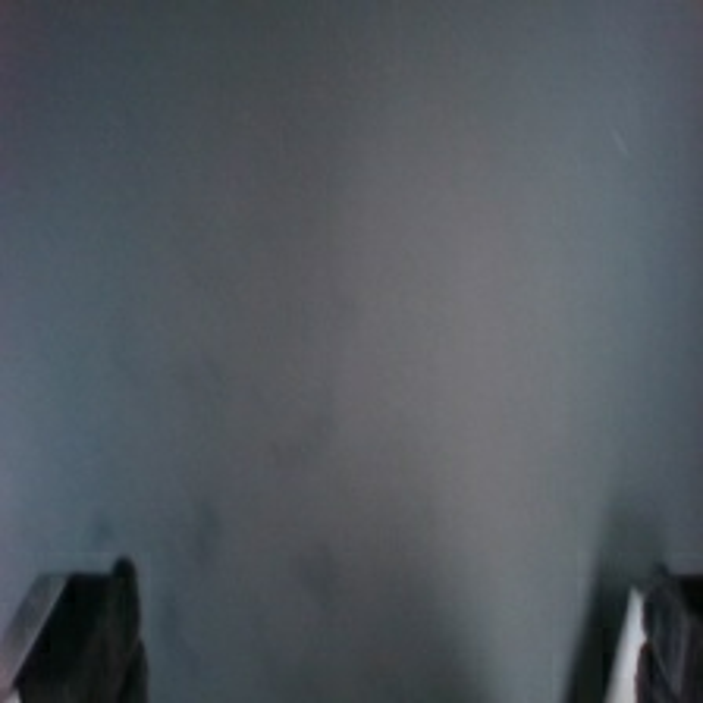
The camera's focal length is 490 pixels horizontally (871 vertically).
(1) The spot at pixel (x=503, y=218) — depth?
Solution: 0.174 m
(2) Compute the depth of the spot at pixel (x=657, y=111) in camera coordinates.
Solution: 0.171 m
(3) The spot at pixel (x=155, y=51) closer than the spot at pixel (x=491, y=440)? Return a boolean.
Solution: true
